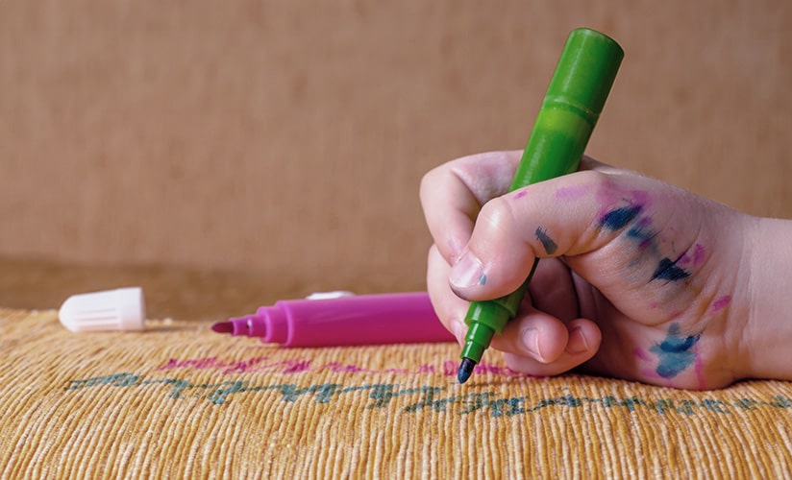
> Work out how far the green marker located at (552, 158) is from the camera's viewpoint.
Roughly 428mm.
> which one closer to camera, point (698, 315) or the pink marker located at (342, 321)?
Point (698, 315).
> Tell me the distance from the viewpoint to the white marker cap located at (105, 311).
Roughly 537mm.
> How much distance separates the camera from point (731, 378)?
Roughly 435mm.
